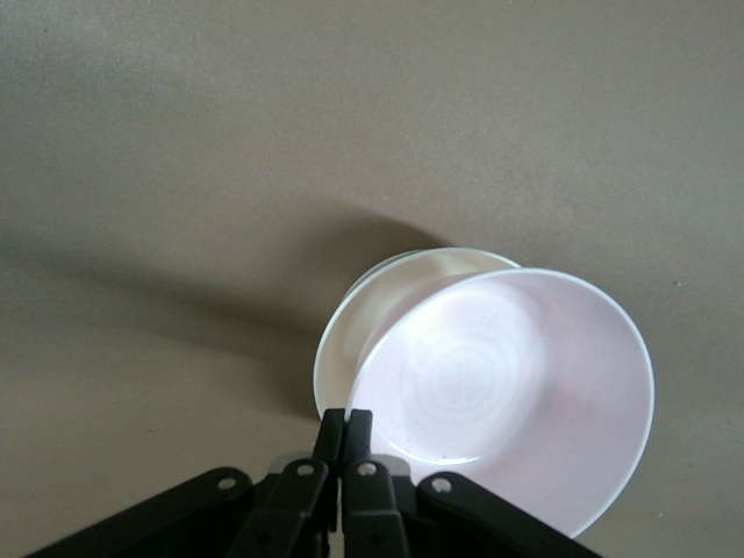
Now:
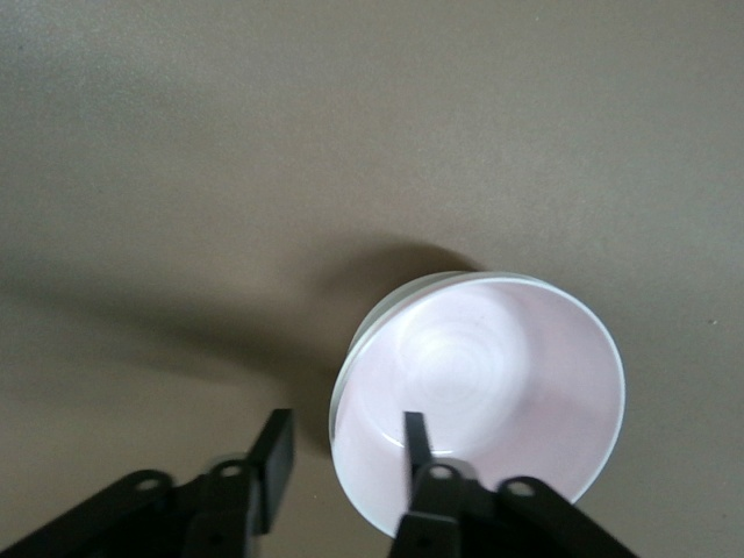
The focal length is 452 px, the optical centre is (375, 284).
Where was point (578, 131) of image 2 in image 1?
[552, 108]
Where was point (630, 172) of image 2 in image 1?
[602, 146]
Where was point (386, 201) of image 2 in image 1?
[374, 172]
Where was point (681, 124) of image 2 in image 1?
[649, 101]
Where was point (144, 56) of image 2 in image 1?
[155, 38]
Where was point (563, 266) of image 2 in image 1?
[539, 234]
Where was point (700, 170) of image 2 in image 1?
[668, 144]
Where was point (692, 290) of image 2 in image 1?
[661, 257]
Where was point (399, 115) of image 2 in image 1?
[385, 92]
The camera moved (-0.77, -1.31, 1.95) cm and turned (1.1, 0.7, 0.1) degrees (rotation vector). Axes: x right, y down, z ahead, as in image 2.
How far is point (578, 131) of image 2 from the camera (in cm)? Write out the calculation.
In image 1: (552, 108)
Lens distortion: small
Corrected for the turn = (552, 108) rotated by (-1.1, -0.7, -0.1) degrees = (544, 118)
Parallax in x = 544 - 578 = -34 px
Pixels from centre = 544 - 375 = 169 px
Depth = (focal length × move right - pixels from centre × move ahead) / parallax = (452 × (-0.77) - 169 × 1.95) / (-34) = (-348.04 - 329.55) / (-34) = -677.59 / (-34) = 19.9 cm
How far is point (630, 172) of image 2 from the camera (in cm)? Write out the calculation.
In image 1: (602, 146)
Lens distortion: small
Corrected for the turn = (602, 146) rotated by (-1.1, -0.7, -0.1) degrees = (594, 156)
Parallax in x = 594 - 630 = -36 px
Pixels from centre = 594 - 375 = 219 px
Depth = (focal length × move right - pixels from centre × move ahead) / parallax = (452 × (-0.77) - 219 × 1.95) / (-36) = (-348.04 - 427.05) / (-36) = -775.09 / (-36) = 21.5 cm
